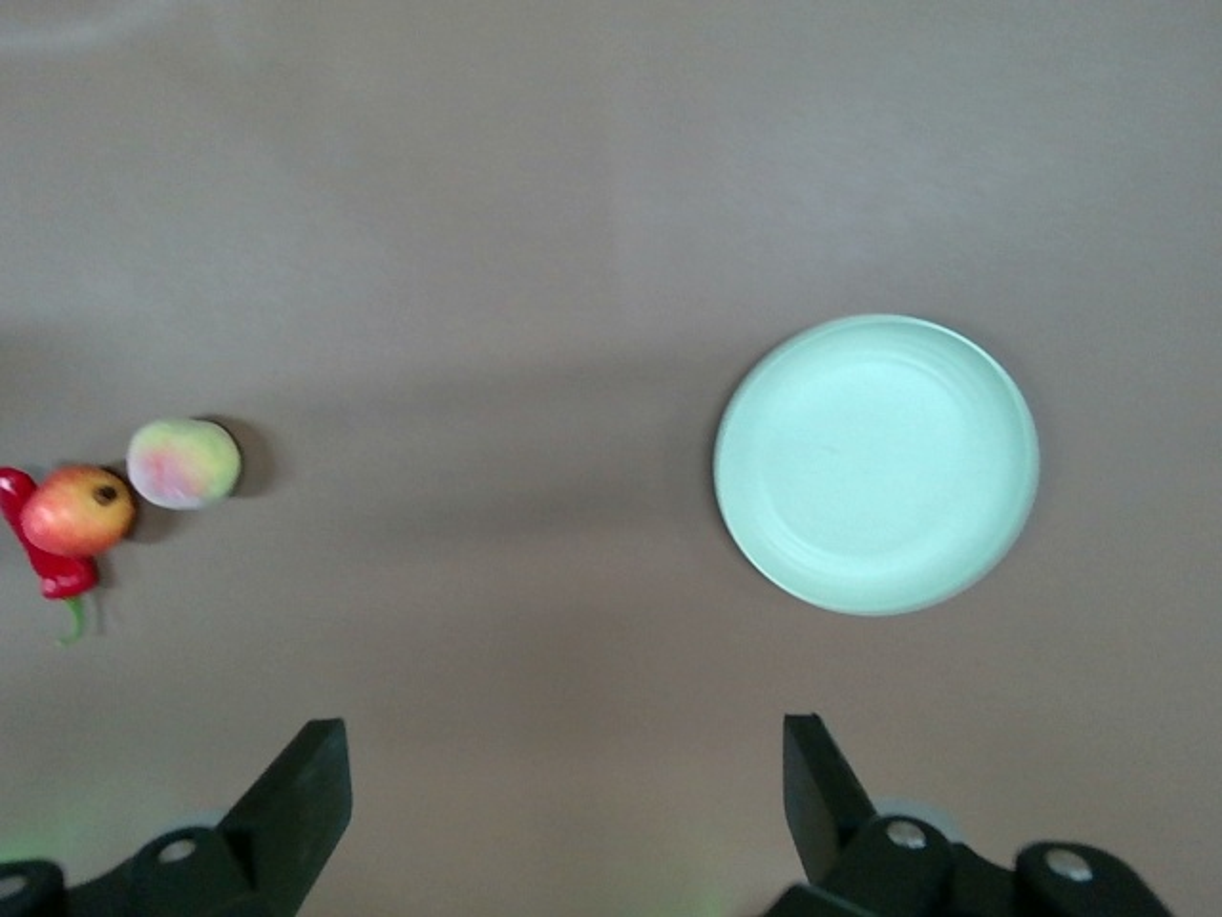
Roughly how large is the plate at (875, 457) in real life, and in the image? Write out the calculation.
True span: about 22.8 cm
Edges: (715, 465), (1037, 465)
Span in the image = 1037 - 715 = 322 px
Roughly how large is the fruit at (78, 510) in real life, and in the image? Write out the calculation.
True span: about 7.6 cm
Edges: (78, 467), (78, 556)
Span in the image = 556 - 467 = 89 px
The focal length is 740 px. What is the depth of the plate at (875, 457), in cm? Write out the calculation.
Depth = focal length * true span / span in the image = 740 * 22.8 / 322 = 52.4 cm
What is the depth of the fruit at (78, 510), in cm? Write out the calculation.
Depth = focal length * true span / span in the image = 740 * 7.6 / 89 = 63.2 cm
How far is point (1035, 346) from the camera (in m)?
0.522
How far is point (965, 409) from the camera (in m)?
0.537
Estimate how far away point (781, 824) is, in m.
0.652
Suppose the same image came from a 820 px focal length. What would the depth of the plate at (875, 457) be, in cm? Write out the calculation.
Depth = focal length * true span / span in the image = 820 * 22.8 / 322 = 58.1 cm
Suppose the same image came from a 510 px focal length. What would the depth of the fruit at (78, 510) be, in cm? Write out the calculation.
Depth = focal length * true span / span in the image = 510 * 7.6 / 89 = 43.6 cm
